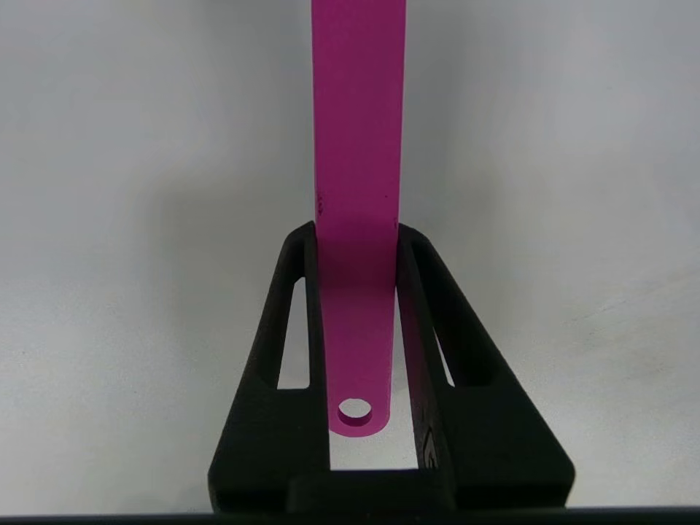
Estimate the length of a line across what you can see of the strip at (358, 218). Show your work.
Real size ≈ 2.0 cm
Edge pixels: (316, 218), (397, 218)
Apparent size = 397 - 316 = 81 px
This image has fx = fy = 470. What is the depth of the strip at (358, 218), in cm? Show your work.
Distance from the camera = focal length × real size / apparent size = 470 × 2.0 / 81 = 11.6 cm
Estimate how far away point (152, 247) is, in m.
0.146
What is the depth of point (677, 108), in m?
0.140
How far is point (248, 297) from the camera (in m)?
0.147
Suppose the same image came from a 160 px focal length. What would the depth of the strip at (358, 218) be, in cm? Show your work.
Distance from the camera = focal length × real size / apparent size = 160 × 2.0 / 81 = 4.0 cm
